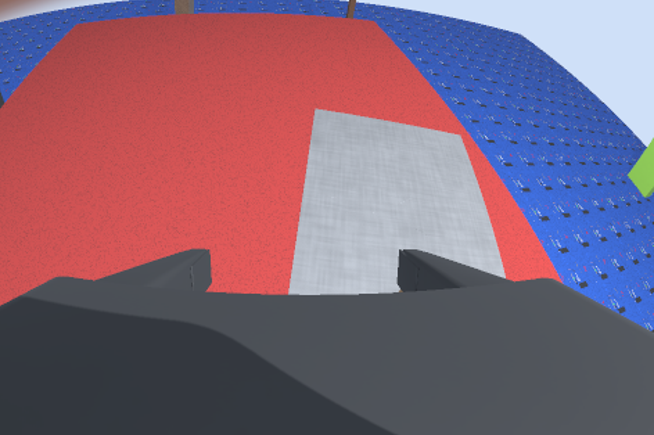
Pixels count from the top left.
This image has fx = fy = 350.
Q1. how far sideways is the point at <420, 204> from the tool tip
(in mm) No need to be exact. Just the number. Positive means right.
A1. 145

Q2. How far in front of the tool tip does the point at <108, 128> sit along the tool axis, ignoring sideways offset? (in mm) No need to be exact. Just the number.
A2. 325

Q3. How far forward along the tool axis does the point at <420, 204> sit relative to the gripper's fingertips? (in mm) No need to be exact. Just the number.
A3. 279

